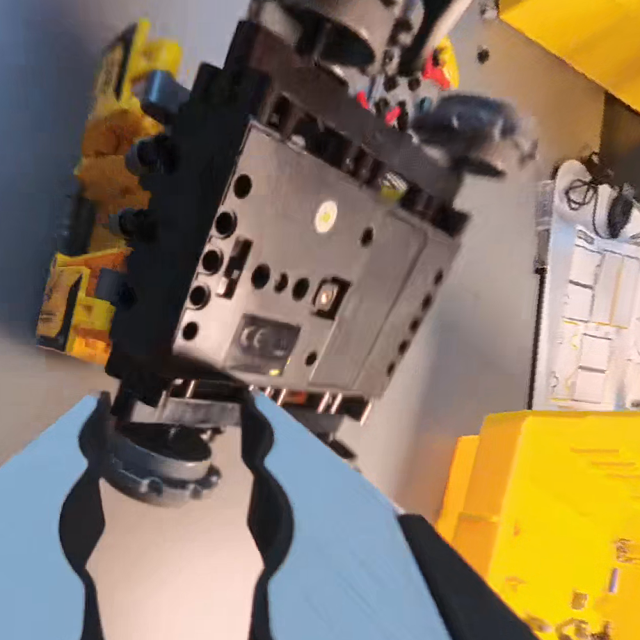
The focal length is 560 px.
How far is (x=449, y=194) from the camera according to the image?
18.1 cm

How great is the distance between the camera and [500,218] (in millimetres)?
449

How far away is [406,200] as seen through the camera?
16.9 centimetres

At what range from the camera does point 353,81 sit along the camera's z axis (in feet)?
1.184

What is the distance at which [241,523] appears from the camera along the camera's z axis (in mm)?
257

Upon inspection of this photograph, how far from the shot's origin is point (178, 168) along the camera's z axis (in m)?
0.130
